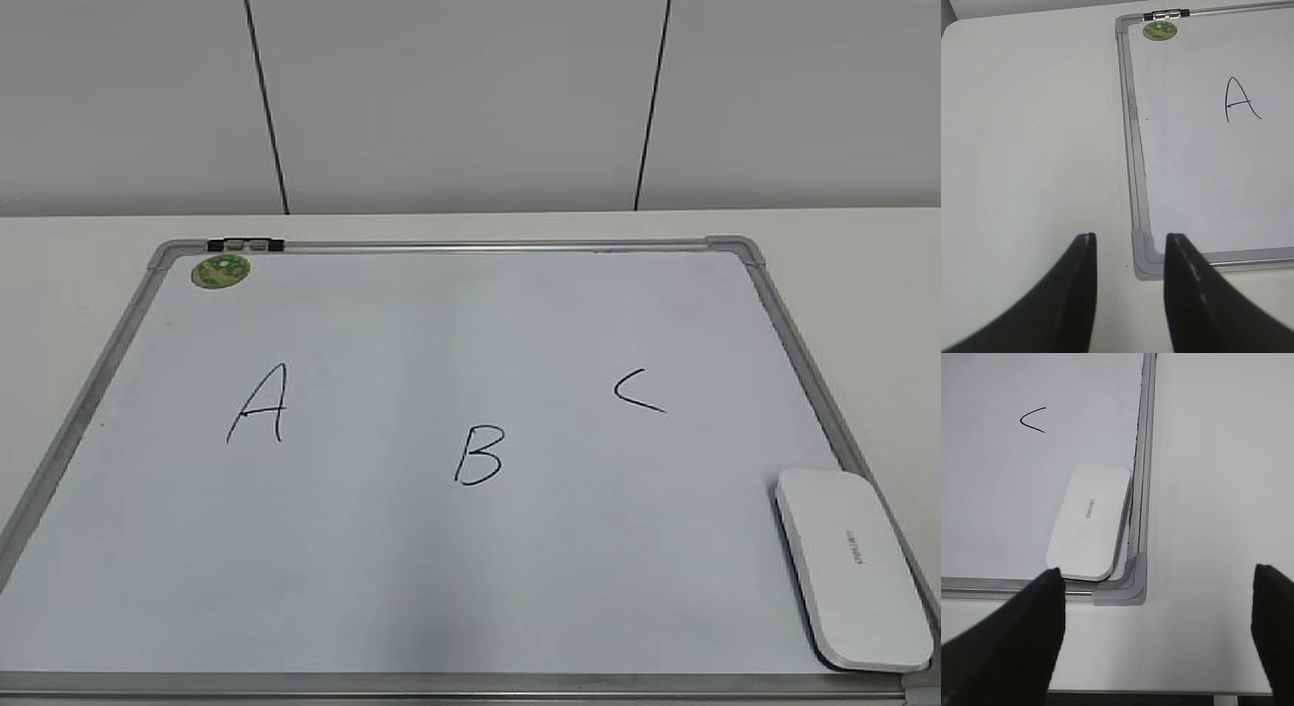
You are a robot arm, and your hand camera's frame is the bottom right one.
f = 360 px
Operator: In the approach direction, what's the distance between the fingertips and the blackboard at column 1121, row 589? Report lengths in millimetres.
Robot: 175 mm
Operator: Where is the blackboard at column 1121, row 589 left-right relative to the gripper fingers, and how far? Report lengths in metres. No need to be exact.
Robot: left by 0.03 m
